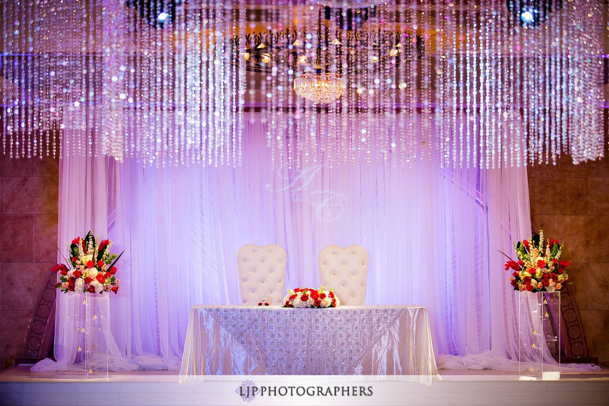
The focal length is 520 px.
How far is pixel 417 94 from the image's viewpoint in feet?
18.5

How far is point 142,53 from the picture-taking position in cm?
402

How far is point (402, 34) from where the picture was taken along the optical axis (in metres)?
3.63

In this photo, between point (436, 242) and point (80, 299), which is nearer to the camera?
point (80, 299)

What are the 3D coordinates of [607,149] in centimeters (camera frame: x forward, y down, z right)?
(600, -62, 352)

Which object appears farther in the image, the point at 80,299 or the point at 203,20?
the point at 80,299

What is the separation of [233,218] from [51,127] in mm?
2100

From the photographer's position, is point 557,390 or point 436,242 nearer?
point 557,390

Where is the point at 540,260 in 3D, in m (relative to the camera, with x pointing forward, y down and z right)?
(4.70, 0.52, 2.15)

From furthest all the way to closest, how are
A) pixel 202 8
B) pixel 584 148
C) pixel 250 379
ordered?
pixel 584 148
pixel 250 379
pixel 202 8

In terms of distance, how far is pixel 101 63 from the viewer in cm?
465

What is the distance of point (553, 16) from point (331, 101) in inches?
66.1

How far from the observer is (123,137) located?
18.0 ft

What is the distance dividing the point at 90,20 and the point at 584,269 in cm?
548

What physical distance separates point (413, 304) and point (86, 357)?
3319 mm

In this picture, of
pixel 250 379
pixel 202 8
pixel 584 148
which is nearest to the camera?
pixel 202 8

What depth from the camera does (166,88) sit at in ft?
15.4

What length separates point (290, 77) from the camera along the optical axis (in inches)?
197

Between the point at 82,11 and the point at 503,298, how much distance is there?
493 centimetres

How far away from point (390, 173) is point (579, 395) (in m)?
2.83

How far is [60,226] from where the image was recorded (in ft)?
18.2

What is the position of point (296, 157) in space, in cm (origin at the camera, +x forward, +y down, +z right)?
(591, -52, -9)

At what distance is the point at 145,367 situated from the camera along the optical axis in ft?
17.8
